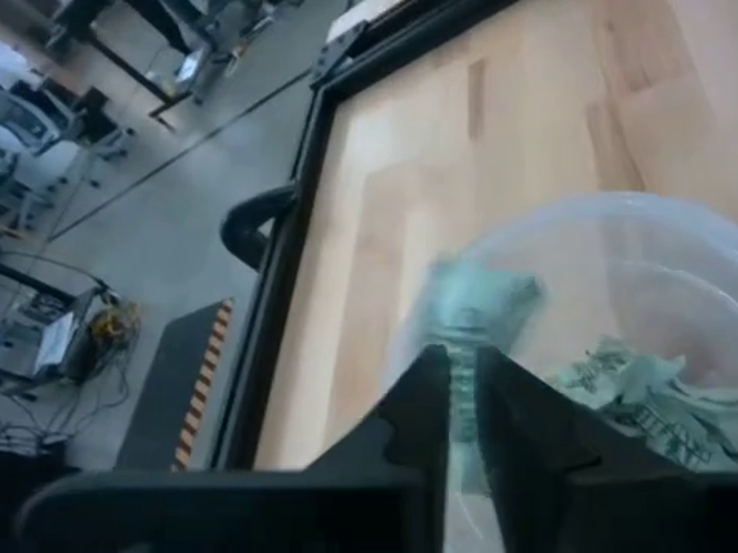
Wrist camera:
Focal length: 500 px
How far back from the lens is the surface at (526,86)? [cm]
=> 30.9 centimetres.
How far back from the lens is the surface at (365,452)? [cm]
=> 6.2 centimetres.
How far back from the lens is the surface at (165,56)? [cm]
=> 402.7 centimetres.
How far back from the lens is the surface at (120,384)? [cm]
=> 240.9 centimetres.
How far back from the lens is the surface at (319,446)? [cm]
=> 27.0 centimetres.
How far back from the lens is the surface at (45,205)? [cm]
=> 418.6 centimetres.
